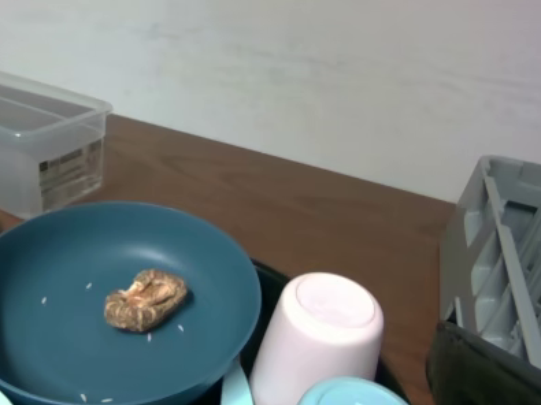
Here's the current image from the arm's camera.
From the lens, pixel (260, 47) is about 0.605 m away.
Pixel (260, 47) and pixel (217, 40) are 0.066 m apart.
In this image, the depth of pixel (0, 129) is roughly 0.366 m.
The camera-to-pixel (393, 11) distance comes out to 0.541 m.
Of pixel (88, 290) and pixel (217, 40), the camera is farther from pixel (217, 40).
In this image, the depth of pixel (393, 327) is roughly 0.379 m.
